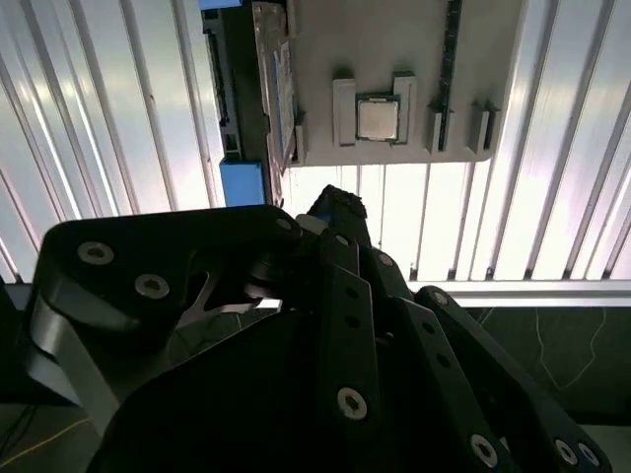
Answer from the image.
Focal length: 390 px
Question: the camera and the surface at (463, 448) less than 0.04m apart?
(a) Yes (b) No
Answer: (b)

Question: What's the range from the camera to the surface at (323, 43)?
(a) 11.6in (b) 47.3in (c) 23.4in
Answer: (a)

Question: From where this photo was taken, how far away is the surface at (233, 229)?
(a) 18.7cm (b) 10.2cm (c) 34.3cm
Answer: (b)

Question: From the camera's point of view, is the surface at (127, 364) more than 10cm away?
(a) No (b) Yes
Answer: (a)

